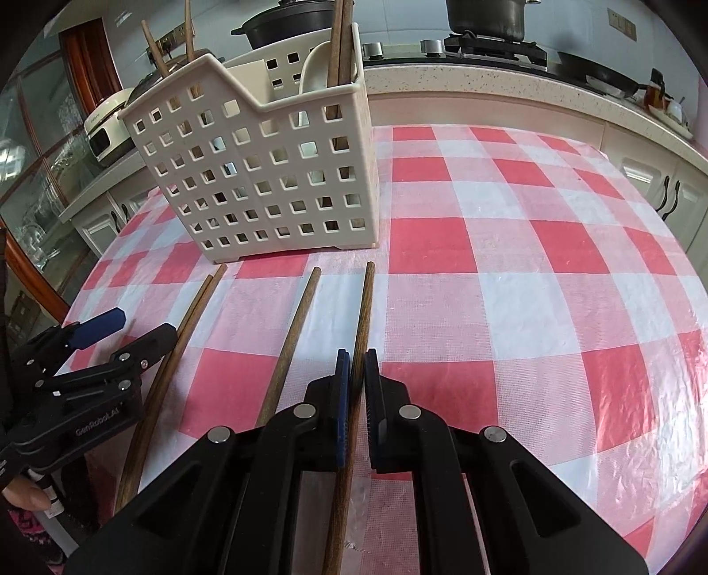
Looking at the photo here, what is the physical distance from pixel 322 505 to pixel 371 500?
2.1 centimetres

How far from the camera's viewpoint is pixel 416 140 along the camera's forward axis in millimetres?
302

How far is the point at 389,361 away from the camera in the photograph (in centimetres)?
13.3

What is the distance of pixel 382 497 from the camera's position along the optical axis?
0.301 feet

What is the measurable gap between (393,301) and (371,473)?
0.304ft

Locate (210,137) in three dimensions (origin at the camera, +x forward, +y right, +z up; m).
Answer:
(0.119, -0.081, 0.087)

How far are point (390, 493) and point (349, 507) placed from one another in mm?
19

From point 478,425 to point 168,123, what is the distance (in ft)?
0.748

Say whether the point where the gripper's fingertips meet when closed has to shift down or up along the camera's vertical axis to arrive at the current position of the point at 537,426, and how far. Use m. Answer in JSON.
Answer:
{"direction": "down", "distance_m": 0.026}

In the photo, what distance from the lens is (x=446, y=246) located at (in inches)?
6.93

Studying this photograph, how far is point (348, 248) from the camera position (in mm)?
185

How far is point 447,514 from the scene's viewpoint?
4.1 centimetres

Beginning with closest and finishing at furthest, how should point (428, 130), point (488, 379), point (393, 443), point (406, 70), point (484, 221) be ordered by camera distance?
point (393, 443)
point (488, 379)
point (484, 221)
point (406, 70)
point (428, 130)

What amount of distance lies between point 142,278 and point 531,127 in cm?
56.2

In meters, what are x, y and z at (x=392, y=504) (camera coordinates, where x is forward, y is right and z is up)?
(0.089, 0.016, -0.089)

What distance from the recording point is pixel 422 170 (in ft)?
0.813

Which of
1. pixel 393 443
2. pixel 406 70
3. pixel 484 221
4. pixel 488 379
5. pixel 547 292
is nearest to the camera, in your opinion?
pixel 393 443

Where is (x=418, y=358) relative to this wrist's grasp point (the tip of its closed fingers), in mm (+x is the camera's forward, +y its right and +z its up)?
(2, 30, 4)

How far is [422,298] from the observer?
15.3cm

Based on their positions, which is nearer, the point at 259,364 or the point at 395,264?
the point at 259,364

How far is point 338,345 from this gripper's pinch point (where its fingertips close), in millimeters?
19

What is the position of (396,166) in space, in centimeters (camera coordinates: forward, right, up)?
(25.9, 4.2, 13.0)

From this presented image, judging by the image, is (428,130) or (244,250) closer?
(244,250)

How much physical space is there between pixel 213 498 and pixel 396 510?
3.13 inches

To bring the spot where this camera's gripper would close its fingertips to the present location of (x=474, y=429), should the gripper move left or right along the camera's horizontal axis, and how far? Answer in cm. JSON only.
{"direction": "right", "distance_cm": 5.2}

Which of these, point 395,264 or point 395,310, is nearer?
point 395,310

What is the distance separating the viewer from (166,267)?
0.741 feet
